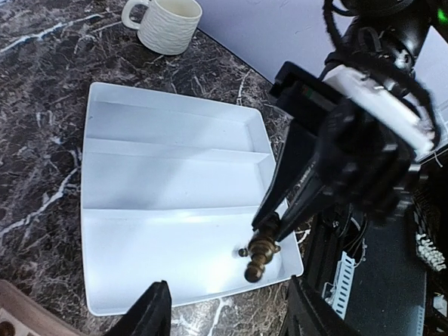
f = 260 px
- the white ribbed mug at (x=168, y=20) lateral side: left
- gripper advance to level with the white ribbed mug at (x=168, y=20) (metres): 0.37
